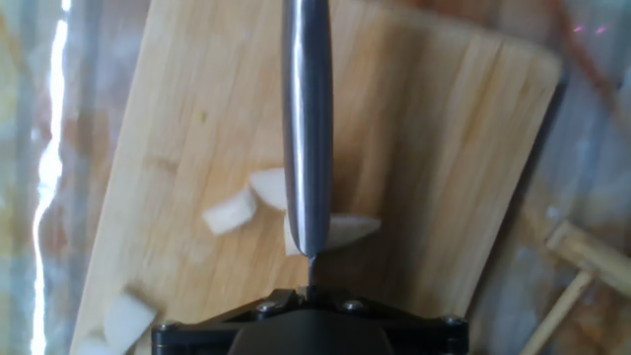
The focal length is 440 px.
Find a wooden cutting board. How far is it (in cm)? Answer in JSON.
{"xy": [446, 85], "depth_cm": 25.8}
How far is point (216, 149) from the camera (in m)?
0.27
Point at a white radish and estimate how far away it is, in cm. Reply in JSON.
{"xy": [231, 213], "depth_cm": 25.5}
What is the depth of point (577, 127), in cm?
27.6
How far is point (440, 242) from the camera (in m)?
0.27
